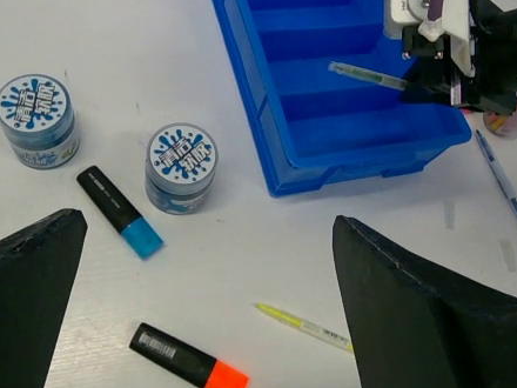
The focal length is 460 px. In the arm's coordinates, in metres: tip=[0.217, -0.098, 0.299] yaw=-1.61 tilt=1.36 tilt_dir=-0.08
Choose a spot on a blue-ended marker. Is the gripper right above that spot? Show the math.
Blue-ended marker: at (111, 201)
Going straight down, the gripper lands at: (158, 336)
Gap right in the image ≈ -0.054 m
Gap up in the image ≈ 0.119 m
Image right, in the arm's axes = (cos(yaw), sin(yaw)) = (cos(-1.61), sin(-1.61)) = (-0.039, -0.999)
Image up, in the arm's axes = (-sin(yaw), cos(yaw)) = (0.999, -0.039)
Move = gap right × image right + gap up × image up = -0.054 × (-0.039, -0.999) + 0.119 × (0.999, -0.039) = (0.121, 0.049) m
Target = tip + move = (0.217, -0.098) + (0.121, 0.049) = (0.338, -0.049) m
Distance to move = √(0.121² + 0.049²) = 0.131 m
Lined up (within 0.02 m)? 0.131 ≥ 0.02, so no
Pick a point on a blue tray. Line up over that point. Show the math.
Blue tray: at (288, 31)
Going straight down, the gripper lands at: (158, 336)
Gap right in the image ≈ 0.115 m
Gap up in the image ≈ 0.315 m
Image right, in the arm's axes = (cos(yaw), sin(yaw)) = (cos(-1.61), sin(-1.61)) = (-0.039, -0.999)
Image up, in the arm's axes = (-sin(yaw), cos(yaw)) = (0.999, -0.039)
Move = gap right × image right + gap up × image up = 0.115 × (-0.039, -0.999) + 0.315 × (0.999, -0.039) = (0.310, -0.127) m
Target = tip + move = (0.217, -0.098) + (0.310, -0.127) = (0.527, -0.225) m
Distance to move = √(0.310² + (-0.127)²) = 0.335 m
Already lined up (within 0.02 m)? 0.335 ≥ 0.02, so no
